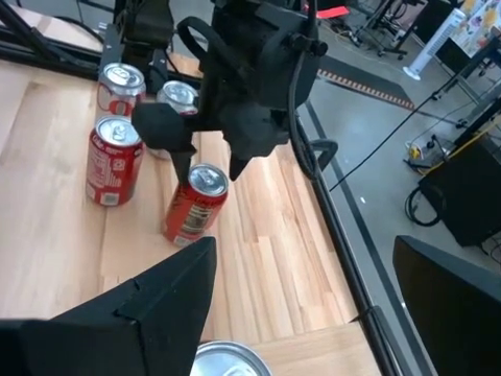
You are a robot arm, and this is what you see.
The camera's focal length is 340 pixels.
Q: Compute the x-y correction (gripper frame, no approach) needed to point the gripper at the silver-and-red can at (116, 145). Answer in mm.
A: Left: 204 mm and down: 36 mm.
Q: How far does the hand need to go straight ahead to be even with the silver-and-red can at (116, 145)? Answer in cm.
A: Roughly 30.0 cm.
